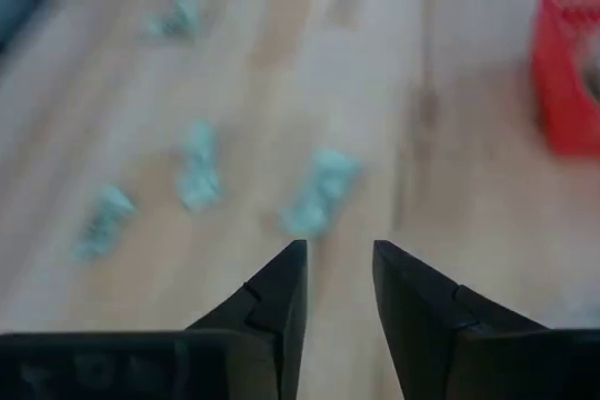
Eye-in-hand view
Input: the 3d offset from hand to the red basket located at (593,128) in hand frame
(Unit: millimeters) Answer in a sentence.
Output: Measured from the fingertips in the gripper frame, the red basket lies 130 millimetres right, 25 millimetres up and 86 millimetres forward.
